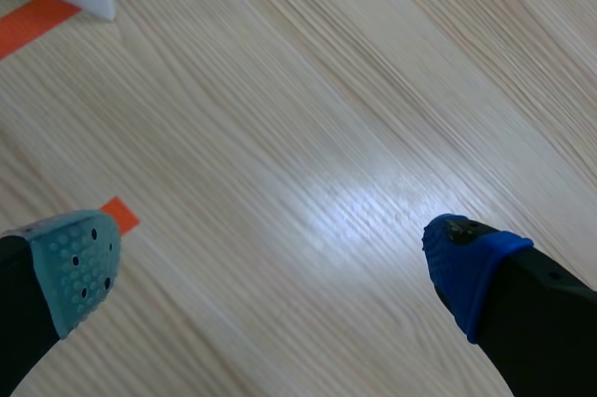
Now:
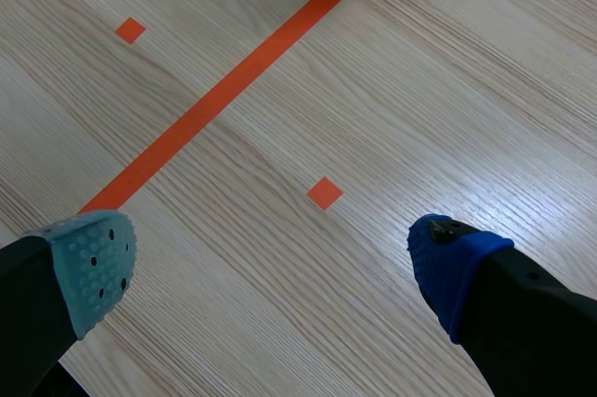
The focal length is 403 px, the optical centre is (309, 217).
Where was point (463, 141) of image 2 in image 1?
[317, 167]
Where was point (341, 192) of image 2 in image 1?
[138, 221]
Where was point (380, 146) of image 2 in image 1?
[204, 162]
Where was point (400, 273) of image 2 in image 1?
[204, 342]
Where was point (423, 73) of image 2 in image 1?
[281, 68]
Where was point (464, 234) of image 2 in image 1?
on the gripper
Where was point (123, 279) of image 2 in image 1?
on the gripper
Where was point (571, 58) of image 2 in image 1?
[465, 79]
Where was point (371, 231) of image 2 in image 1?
[171, 281]
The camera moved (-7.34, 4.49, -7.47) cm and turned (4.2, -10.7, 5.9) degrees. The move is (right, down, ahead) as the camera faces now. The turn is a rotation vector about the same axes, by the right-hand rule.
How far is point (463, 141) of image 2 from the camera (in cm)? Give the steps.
Same point in image 1: (317, 167)
Lens distortion: small
Without the rotation = (317, 167) rotated by (-4.2, 10.7, -5.9) degrees = (389, 192)
Shift in x = 389 - 463 = -74 px
Pixels from centre = 389 - 309 = 80 px
Depth = (focal length × move right - pixels from centre × move ahead) / shift = (403 × (-7.34) - 80 × (-7.47)) / (-74) = (-2958.02 - (-597.6)) / (-74) = -2360.42 / (-74) = 31.9 cm
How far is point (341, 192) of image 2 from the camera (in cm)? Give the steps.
Same point in image 1: (138, 221)
Lens distortion: small
Without the rotation = (138, 221) rotated by (-4.2, 10.7, -5.9) degrees = (223, 262)
Shift in x = 223 - 341 = -118 px
Pixels from centre = 223 - 309 = -86 px
Depth = (focal length × move right - pixels from centre × move ahead) / shift = (403 × (-7.34) - (-86) × (-7.47)) / (-118) = (-2958.02 - 642.42) / (-118) = -3600.44 / (-118) = 30.5 cm
